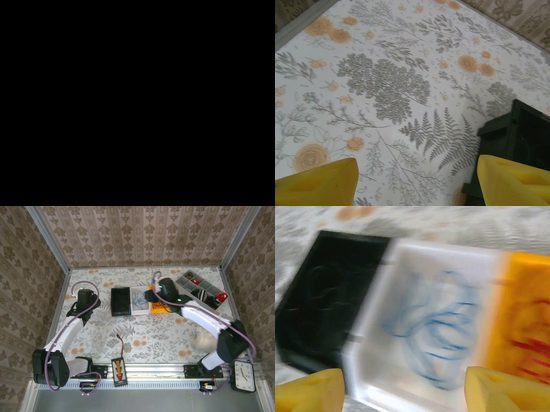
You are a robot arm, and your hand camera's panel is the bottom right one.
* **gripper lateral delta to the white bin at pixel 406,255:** Right 6 mm
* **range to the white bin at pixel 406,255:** 283 mm
